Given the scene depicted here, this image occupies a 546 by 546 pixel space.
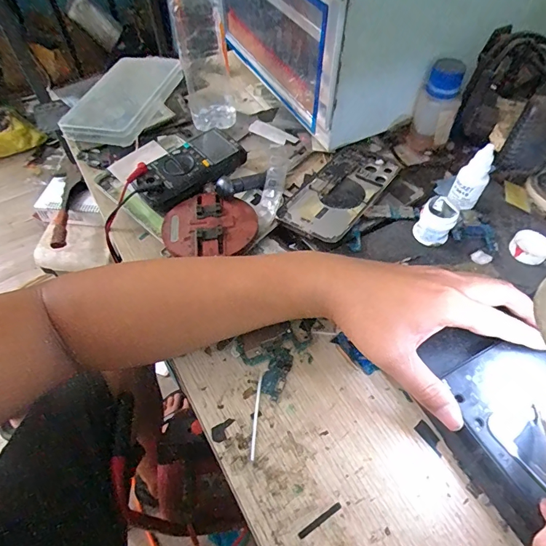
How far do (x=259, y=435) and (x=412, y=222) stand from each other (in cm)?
26.2

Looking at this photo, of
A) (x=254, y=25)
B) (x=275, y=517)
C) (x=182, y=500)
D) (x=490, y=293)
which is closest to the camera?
(x=275, y=517)

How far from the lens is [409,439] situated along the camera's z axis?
321 millimetres

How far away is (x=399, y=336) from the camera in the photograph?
291 mm

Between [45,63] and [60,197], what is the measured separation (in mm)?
1157

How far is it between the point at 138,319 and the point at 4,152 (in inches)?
67.57

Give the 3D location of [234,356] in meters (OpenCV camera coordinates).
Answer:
(-0.034, 0.075, 0.358)

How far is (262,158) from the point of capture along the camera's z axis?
518 millimetres

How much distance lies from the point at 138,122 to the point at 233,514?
2.179 ft

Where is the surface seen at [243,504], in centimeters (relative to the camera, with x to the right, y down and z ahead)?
(-2.2, 17.0, 29.3)

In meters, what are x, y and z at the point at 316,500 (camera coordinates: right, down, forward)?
(0.032, 0.169, 0.296)

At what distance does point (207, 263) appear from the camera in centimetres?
34.5

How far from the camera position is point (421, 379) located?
0.288m

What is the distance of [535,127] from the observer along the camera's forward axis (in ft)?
1.239

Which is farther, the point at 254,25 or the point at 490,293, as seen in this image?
the point at 254,25

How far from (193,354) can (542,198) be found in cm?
43.6

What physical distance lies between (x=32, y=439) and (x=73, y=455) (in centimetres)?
5.5

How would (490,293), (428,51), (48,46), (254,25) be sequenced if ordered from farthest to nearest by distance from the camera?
(48,46) > (254,25) > (428,51) > (490,293)

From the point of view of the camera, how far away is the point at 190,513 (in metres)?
0.713

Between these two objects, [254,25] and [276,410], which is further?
[254,25]

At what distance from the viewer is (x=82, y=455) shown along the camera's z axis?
526mm

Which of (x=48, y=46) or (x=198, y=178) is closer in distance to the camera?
(x=198, y=178)

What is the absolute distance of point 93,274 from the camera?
34.2cm
